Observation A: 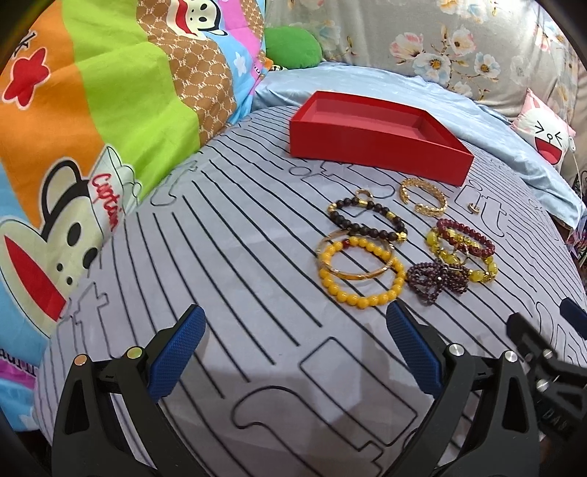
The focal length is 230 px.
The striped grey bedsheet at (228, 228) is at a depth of 19.2 centimeters.
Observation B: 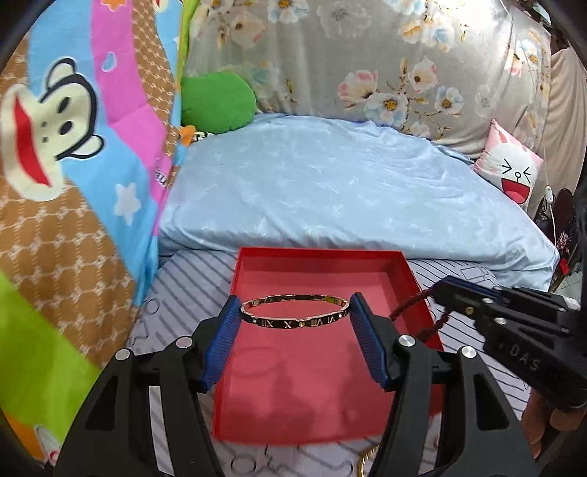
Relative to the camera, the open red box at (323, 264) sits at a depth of 33.1 centimeters.
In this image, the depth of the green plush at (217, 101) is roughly 70.5 centimeters.
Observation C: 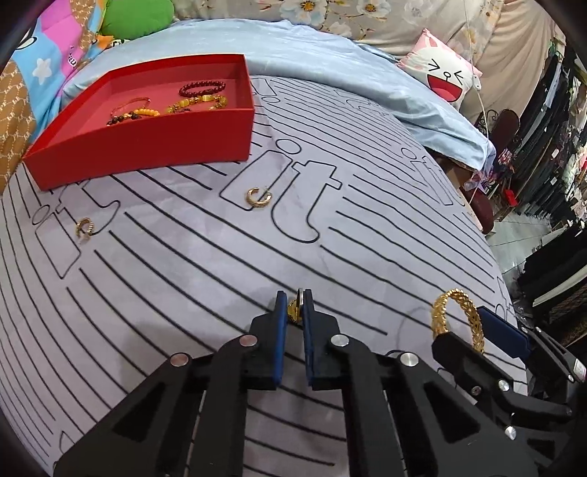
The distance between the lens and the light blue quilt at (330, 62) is 39.1 centimeters.
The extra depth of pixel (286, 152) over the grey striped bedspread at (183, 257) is 7.6 centimeters.
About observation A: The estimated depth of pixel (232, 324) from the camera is 13.5 centimeters.
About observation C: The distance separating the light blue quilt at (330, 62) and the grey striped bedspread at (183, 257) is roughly 50.8 centimeters.
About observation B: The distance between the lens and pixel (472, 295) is 11.1 centimeters.
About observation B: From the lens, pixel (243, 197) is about 41.2 centimeters away.
